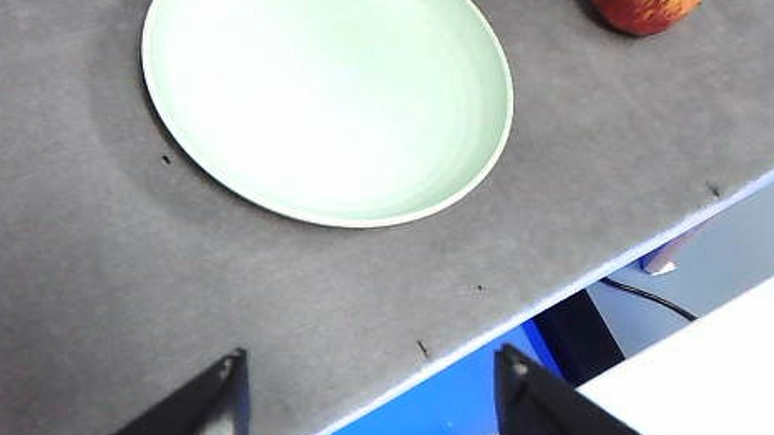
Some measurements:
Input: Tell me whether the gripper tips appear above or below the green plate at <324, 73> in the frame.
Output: Below.
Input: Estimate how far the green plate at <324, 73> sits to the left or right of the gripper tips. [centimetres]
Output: 2.7 centimetres to the left.
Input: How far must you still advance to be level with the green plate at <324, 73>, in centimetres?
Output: 30.8 centimetres.
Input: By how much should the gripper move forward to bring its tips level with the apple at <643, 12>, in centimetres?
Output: 37.2 centimetres.
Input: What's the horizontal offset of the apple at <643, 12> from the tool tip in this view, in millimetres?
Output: 168 millimetres to the right.
